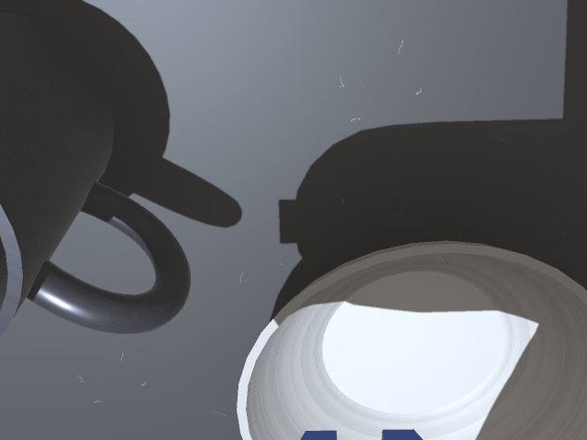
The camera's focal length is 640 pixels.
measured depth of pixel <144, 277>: 23 cm
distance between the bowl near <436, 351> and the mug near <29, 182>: 16 cm
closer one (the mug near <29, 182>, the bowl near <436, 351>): the mug
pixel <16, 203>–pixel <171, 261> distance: 6 cm
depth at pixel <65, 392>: 25 cm
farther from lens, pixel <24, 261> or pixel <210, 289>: pixel <210, 289>
